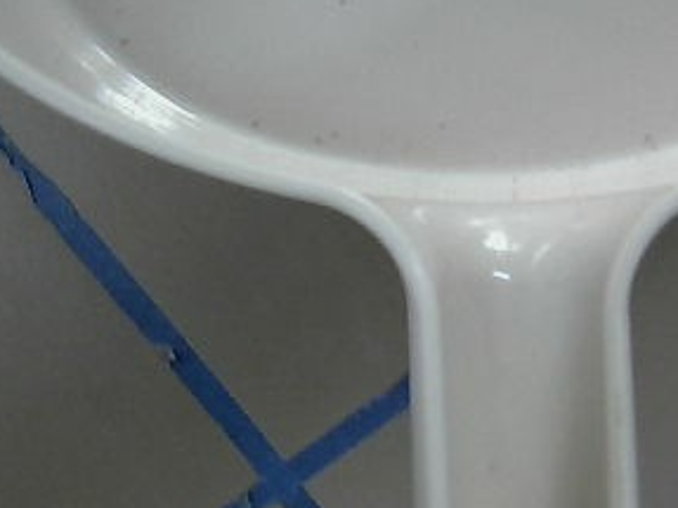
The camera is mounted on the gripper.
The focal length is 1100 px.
does pixel (x=327, y=263) sit further than 60 cm away from the lens
Answer yes or no.
no
Pixel (x=10, y=62) — depth?
17.7 cm
Please compute the straight-line distance between pixel (x=327, y=263) and pixel (x=291, y=431).
5.9 cm
How far does pixel (x=516, y=457) sit from pixel (x=615, y=331)?
2.1 cm
depth of pixel (x=291, y=431) relative to pixel (x=587, y=303), how much more
22.5 cm
What is the distance between pixel (x=10, y=62) and pixel (x=587, y=303), measured point to point?
9.6 cm
What's the distance to pixel (x=627, y=355) from the camera position?
14.3 cm
What depth does the camera see pixel (x=516, y=457) at?
14.1 cm
